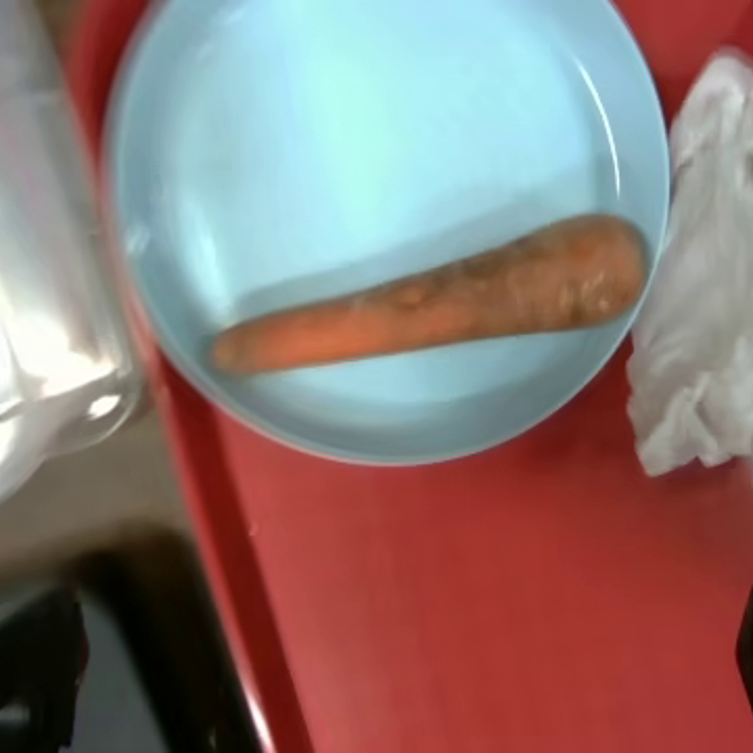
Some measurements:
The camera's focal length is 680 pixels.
**How far ahead of your fingertips is the plate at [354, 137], counting only the way the gripper faces (centimeters)?**
18

**how far from the carrot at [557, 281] are the gripper tips right now
Give it in centimeters.**
14

**Is the gripper more to the left than the plate is? Answer yes or no.**
No.

**Operator here: in the gripper camera, should I jog up or down to aim at the plate?**
up

